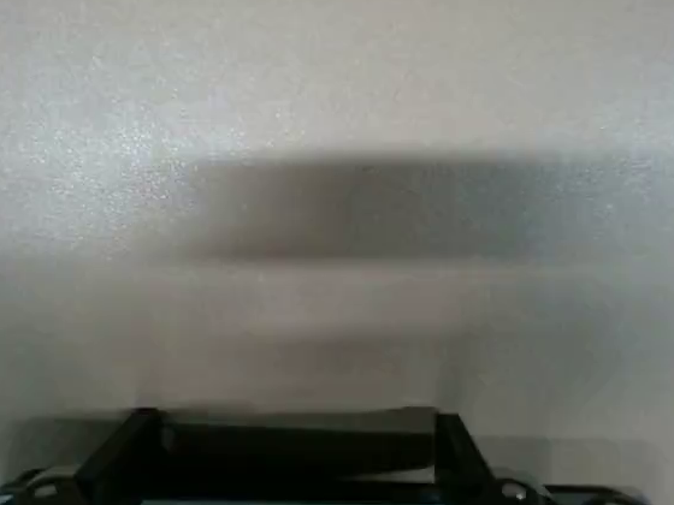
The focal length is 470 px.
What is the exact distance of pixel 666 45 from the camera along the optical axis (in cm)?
13.5

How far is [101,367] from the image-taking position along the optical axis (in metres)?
0.135

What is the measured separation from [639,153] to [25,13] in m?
0.173

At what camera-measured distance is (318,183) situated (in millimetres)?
132

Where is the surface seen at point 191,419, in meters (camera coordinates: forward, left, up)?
(0.139, 0.044, -0.051)

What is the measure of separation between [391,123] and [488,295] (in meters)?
0.058

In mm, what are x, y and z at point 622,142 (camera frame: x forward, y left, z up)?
(138, -83, 32)

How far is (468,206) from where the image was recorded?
0.449ft

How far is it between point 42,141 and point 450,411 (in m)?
0.142

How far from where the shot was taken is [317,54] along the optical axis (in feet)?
0.419

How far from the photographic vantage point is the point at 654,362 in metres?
0.149

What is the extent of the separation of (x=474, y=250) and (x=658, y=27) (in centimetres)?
8.0

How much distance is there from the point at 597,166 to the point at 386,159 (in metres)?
0.062

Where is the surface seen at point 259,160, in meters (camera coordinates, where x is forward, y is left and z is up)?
(0.130, 0.022, 0.026)

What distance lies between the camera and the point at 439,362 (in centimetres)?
14.2

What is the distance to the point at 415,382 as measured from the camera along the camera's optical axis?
0.143m

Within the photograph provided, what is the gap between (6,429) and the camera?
13.5 centimetres

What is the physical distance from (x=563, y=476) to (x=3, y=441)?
176mm
